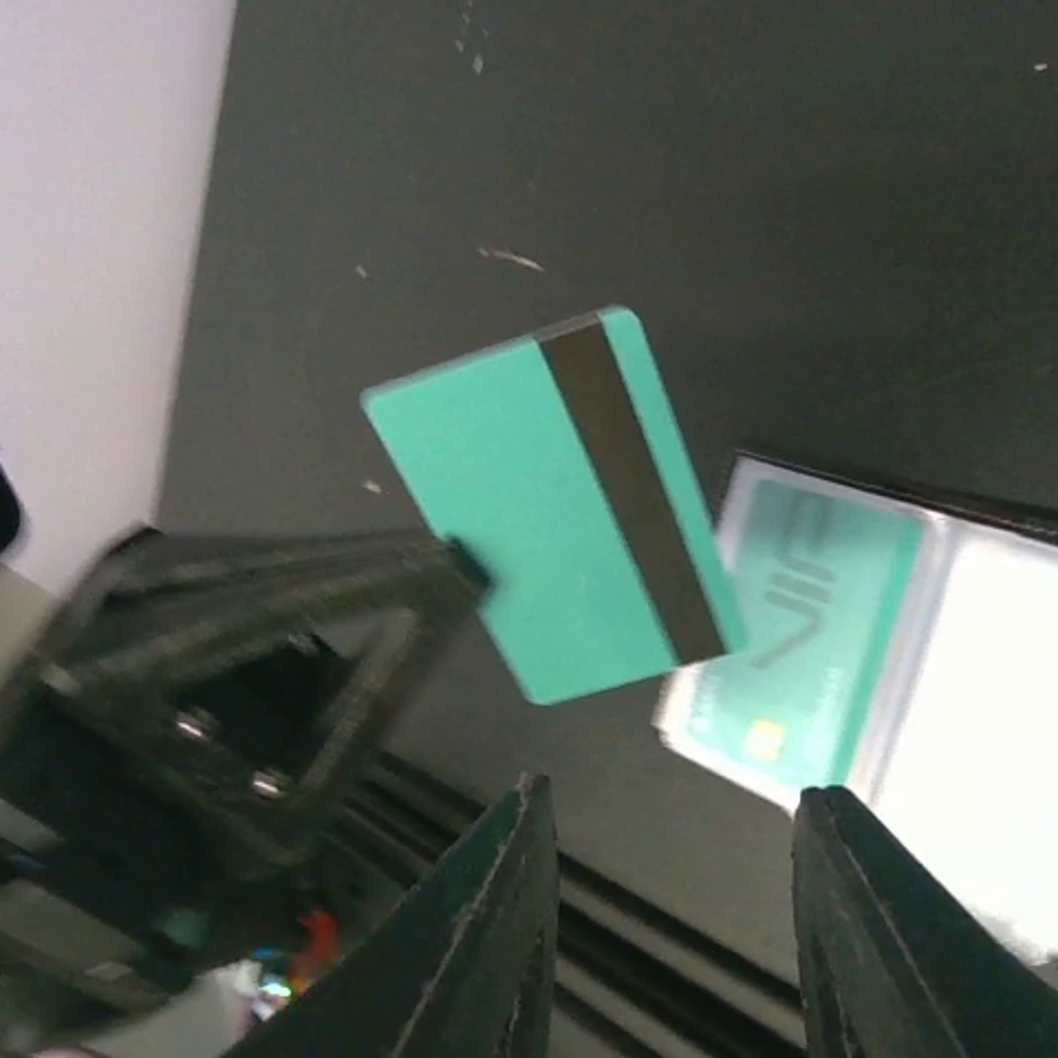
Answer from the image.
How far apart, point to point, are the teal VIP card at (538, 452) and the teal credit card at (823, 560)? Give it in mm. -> Straight line: 111 mm.
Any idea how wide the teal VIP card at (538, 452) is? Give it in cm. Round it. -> Best guess: 5 cm.
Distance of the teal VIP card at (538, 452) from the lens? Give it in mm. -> It's roughly 167 mm from the lens.
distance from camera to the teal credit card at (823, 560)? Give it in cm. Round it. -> About 25 cm.
